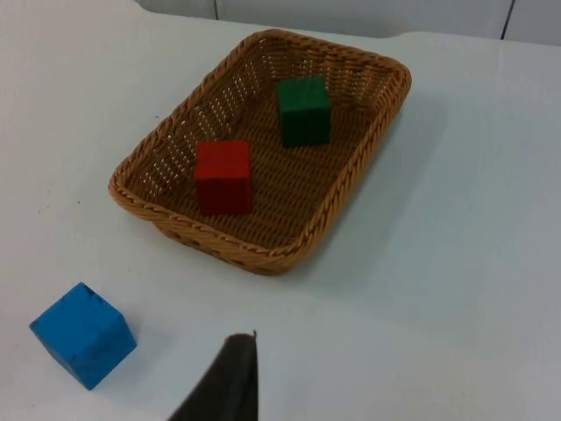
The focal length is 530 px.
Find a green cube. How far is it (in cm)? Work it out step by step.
Pixel: (304, 105)
Endpoints: (301, 78), (308, 145)
Span in the image = sqrt((308 - 301)**2 + (145 - 78)**2) = 67 px
Actual span ~ 6.8 cm
Distance = focal length * actual span / span in the image = 530 * 6.8 / 67 = 53.8 cm
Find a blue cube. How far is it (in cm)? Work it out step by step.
Pixel: (86, 335)
Endpoints: (55, 302), (116, 366)
Span in the image = sqrt((116 - 55)**2 + (366 - 302)**2) = 88 px
Actual span ~ 6.7 cm
Distance = focal length * actual span / span in the image = 530 * 6.7 / 88 = 40.4 cm
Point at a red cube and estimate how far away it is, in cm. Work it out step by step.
Pixel: (223, 168)
Endpoints: (220, 141), (225, 214)
Span in the image = sqrt((225 - 220)**2 + (214 - 141)**2) = 73 px
Actual span ~ 6.8 cm
Distance = focal length * actual span / span in the image = 530 * 6.8 / 73 = 49.4 cm
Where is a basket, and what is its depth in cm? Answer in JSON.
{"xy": [302, 184], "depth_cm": 53.0}
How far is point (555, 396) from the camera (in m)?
0.40
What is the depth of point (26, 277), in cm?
48.5
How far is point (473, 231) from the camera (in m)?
0.50
